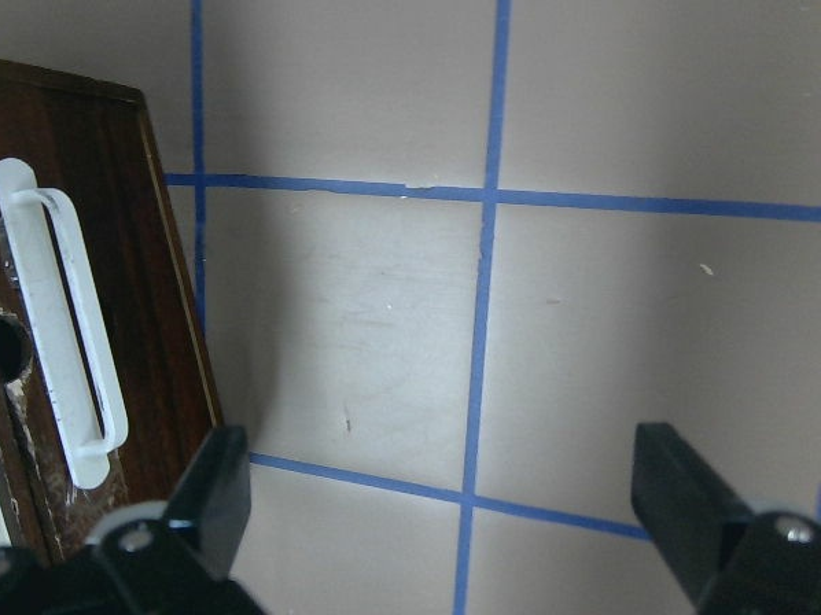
In my own camera frame, to point at the long white bar handle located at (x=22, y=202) I have to go up.
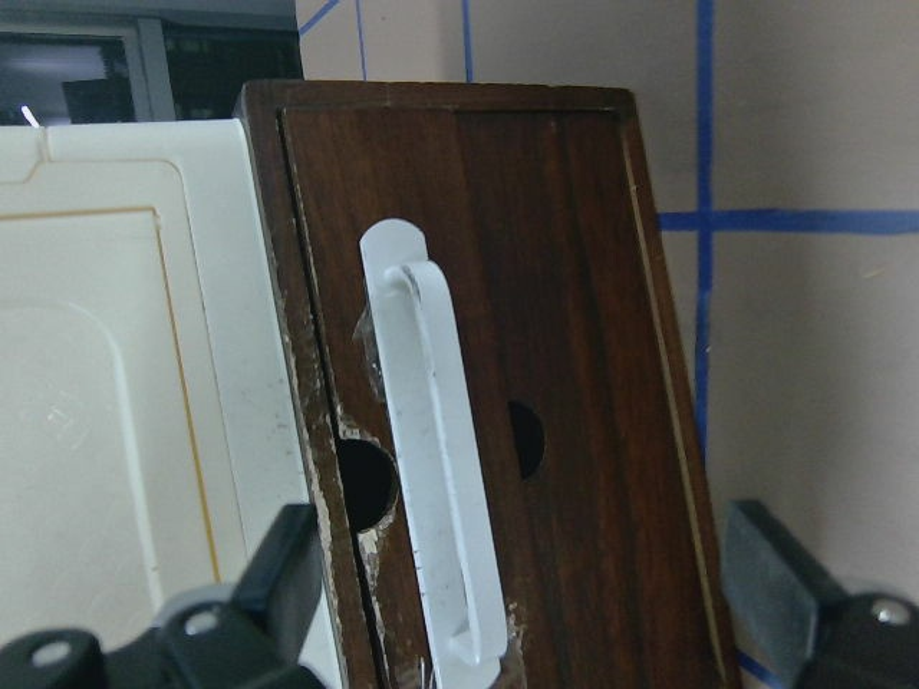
In my own camera frame, to point at the long white bar handle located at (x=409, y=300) I have to go up.
